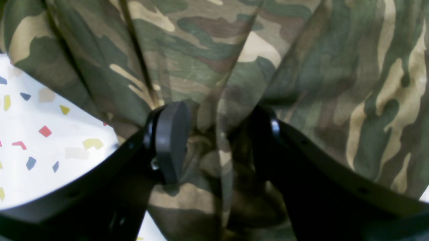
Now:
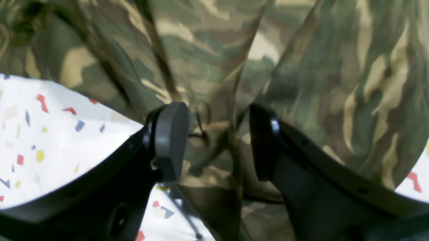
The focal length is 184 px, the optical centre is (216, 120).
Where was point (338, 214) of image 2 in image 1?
on the gripper
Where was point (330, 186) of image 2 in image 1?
on the gripper
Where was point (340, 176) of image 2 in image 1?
on the gripper
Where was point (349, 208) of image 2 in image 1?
on the gripper
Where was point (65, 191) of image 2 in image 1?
on the gripper
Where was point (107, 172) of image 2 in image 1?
on the gripper
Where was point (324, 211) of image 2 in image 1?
on the gripper
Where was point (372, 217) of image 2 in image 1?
on the gripper
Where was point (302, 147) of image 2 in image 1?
on the gripper
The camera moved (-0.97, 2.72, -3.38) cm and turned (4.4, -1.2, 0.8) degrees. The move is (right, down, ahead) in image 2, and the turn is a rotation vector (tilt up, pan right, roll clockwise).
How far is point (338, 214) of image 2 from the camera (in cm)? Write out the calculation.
In image 1: it moves with the camera, so can't triangulate
Depth ≈ 5.5 cm
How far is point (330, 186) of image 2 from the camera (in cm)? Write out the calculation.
In image 1: it moves with the camera, so can't triangulate
Depth ≈ 5.6 cm
